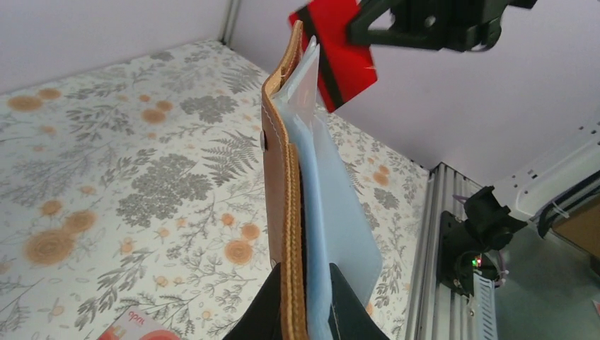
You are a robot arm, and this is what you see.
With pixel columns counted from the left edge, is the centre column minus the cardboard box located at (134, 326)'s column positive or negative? positive
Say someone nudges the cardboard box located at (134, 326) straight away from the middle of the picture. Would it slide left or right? left
